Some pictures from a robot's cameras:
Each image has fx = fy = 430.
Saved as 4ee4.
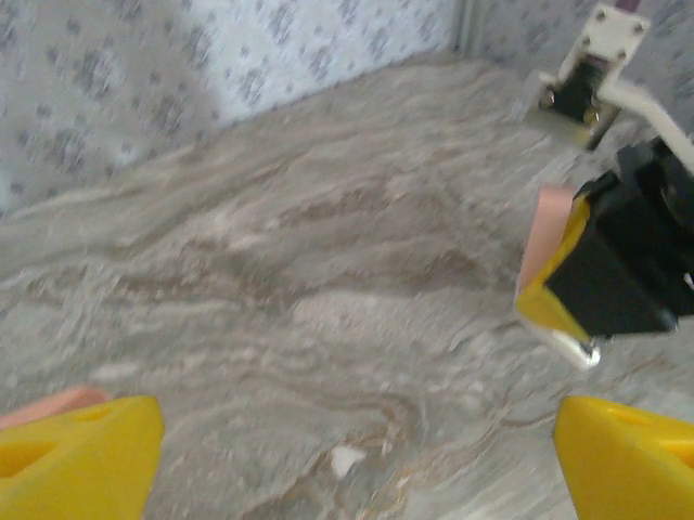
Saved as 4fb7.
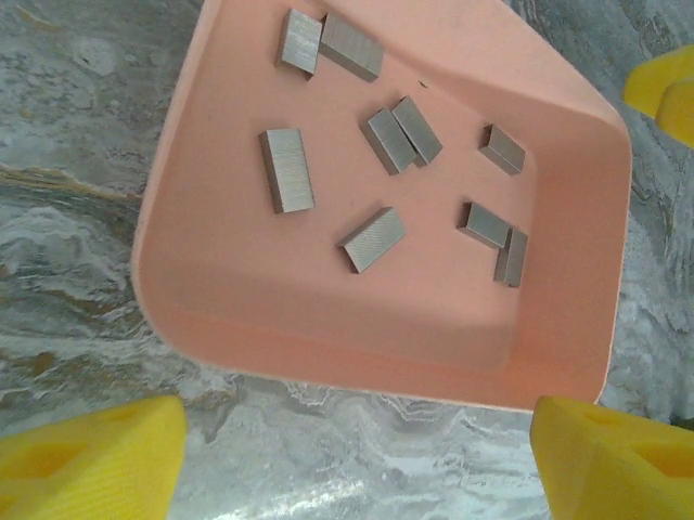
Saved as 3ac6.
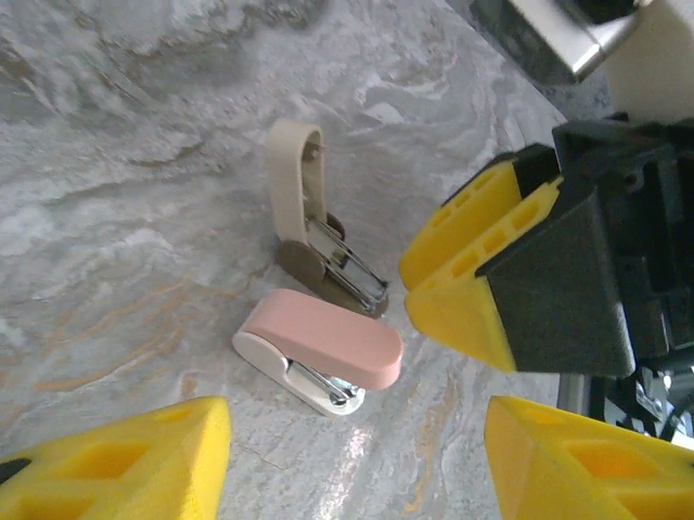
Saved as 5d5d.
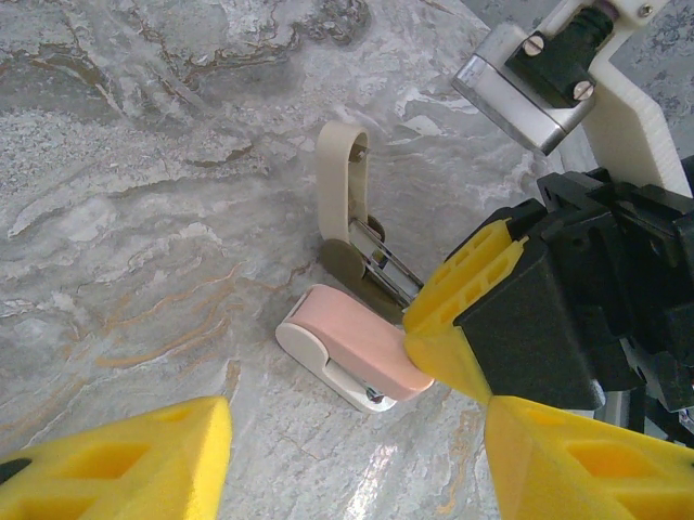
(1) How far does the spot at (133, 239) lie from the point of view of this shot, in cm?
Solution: The camera is 18.4cm from the spot at (133, 239).
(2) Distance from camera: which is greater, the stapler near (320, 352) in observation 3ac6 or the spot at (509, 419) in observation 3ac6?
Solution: The stapler near (320, 352) in observation 3ac6 is more distant.
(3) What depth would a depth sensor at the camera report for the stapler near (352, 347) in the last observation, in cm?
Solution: Somewhere near 17.1cm.
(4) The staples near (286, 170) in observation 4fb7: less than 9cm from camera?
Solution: no
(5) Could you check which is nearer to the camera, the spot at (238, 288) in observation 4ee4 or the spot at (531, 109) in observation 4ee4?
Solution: The spot at (531, 109) in observation 4ee4 is the nearer one.
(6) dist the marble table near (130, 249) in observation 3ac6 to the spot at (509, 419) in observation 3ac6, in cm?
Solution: That's roughly 16.6cm.
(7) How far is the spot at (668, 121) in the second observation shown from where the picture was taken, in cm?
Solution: The depth is 14.2cm.
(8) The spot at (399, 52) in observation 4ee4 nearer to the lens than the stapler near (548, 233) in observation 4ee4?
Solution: no
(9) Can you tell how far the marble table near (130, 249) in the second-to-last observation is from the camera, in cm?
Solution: About 18.2cm.
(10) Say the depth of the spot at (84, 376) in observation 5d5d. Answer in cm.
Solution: It's about 15.4cm away.
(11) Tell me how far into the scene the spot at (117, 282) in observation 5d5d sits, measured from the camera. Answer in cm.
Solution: Looks like 17.3cm.
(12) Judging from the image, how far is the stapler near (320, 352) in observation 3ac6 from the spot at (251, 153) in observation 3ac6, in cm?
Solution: Around 12.7cm.
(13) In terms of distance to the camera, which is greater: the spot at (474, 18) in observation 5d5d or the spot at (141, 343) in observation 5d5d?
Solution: The more distant is the spot at (474, 18) in observation 5d5d.
